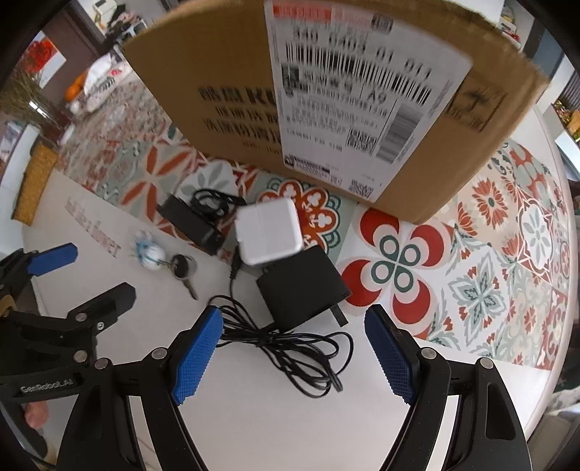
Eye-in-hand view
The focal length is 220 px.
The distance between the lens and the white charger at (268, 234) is 15.2 cm.
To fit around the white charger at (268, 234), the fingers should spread 4.5 cm.
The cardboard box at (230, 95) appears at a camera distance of 10.6 cm.
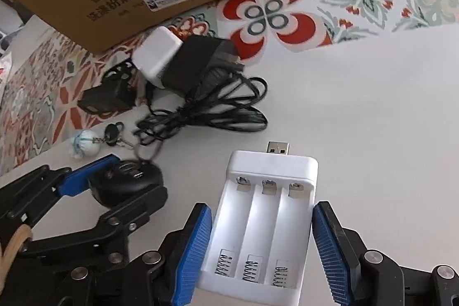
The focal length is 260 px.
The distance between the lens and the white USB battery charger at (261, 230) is 11.7 cm.
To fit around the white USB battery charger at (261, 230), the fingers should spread 4.6 cm.
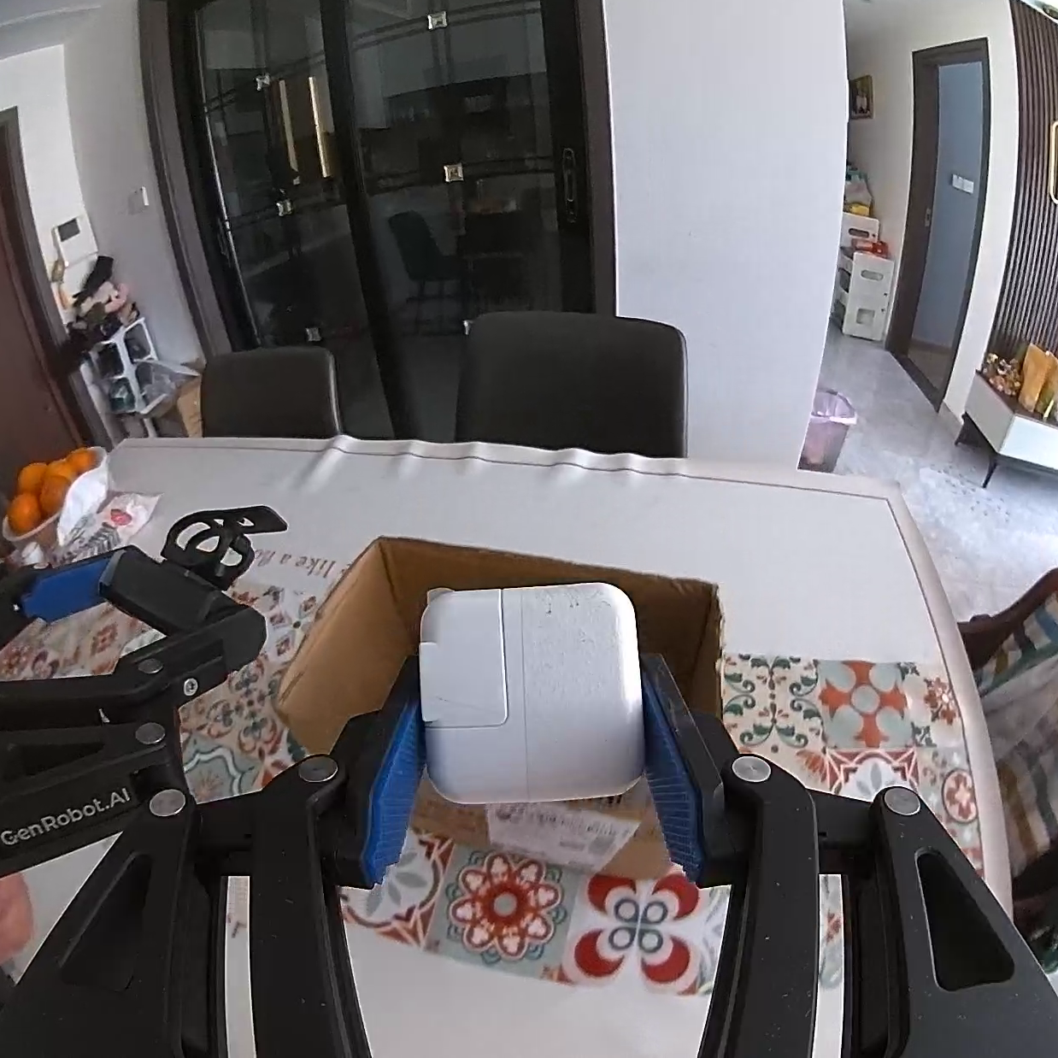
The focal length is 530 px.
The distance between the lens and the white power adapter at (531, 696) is 9.7 cm.
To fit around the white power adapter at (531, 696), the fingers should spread 4.3 cm.
